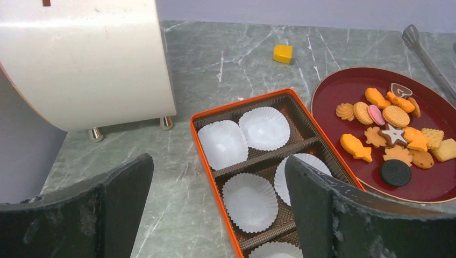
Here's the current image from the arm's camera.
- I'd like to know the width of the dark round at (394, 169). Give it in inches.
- 2.0 in
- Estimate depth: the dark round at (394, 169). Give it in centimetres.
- 38.5 cm
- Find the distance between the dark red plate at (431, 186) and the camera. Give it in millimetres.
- 391 mm
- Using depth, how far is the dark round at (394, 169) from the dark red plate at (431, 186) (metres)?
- 0.073 m
